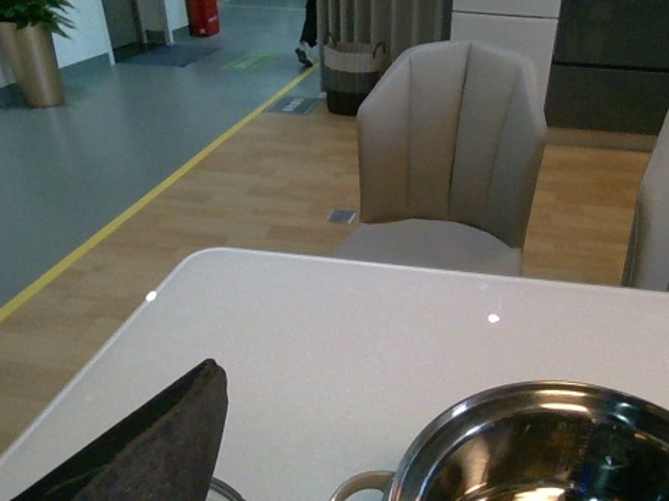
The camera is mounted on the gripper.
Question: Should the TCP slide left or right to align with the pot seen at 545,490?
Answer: Right.

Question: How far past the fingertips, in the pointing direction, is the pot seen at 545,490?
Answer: 19.5 cm.

